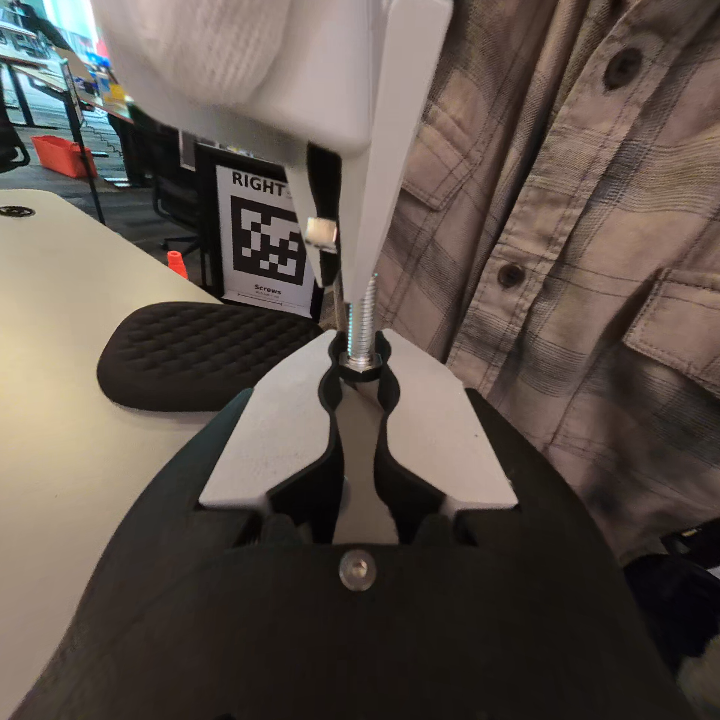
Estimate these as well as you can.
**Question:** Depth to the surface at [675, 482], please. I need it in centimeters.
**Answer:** 16.2 cm

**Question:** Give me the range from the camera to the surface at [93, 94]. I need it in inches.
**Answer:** 119.8 in

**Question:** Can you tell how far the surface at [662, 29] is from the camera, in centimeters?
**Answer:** 11.9 cm

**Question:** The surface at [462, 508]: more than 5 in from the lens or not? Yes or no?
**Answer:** no

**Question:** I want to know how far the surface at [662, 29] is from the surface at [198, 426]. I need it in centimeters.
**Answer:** 31.4 cm

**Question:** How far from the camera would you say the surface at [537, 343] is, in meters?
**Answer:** 0.162 m

